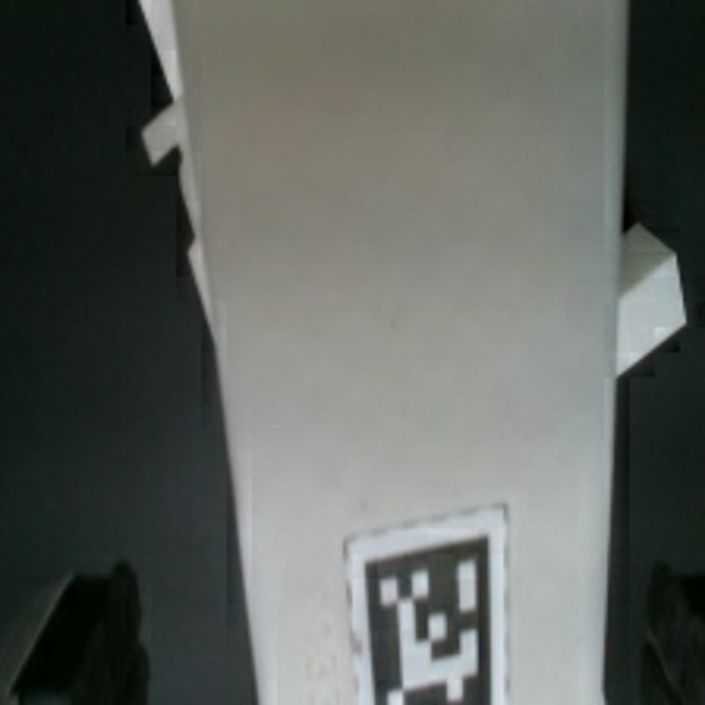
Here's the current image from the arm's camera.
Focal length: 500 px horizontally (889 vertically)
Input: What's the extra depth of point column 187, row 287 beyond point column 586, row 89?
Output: 0.170 meters
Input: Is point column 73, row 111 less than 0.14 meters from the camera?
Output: No
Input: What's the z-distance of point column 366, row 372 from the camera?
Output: 0.072 meters
